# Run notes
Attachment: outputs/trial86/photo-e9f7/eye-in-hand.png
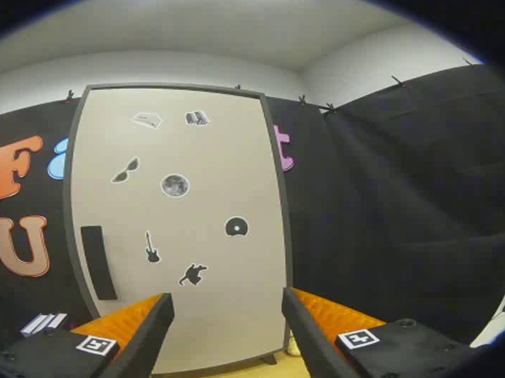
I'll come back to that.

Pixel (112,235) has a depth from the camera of 0.286 meters.
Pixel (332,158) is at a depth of 1.298 meters.
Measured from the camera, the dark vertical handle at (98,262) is 0.251 meters away.
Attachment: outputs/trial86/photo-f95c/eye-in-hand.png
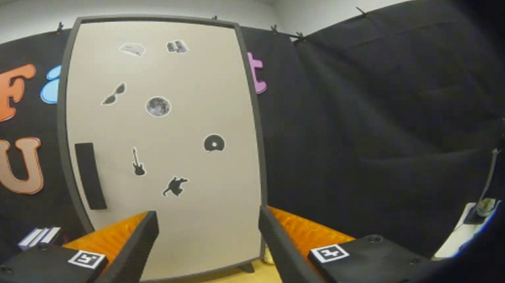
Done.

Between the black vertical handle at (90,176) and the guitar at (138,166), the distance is 0.083 meters.
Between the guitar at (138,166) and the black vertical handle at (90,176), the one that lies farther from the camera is the guitar.
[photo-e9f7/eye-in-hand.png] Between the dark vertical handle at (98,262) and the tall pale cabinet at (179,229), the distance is 0.137 meters.
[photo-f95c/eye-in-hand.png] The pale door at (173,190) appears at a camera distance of 0.348 meters.
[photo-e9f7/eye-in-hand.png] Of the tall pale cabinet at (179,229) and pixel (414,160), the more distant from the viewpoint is pixel (414,160).
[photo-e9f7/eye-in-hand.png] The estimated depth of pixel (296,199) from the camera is 1.098 meters.
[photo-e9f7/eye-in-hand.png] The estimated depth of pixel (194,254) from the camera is 0.338 meters.
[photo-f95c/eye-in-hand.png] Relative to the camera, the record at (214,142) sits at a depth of 0.395 meters.
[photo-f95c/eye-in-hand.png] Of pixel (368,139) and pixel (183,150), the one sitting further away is pixel (368,139).
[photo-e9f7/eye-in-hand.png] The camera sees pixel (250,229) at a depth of 0.391 meters.
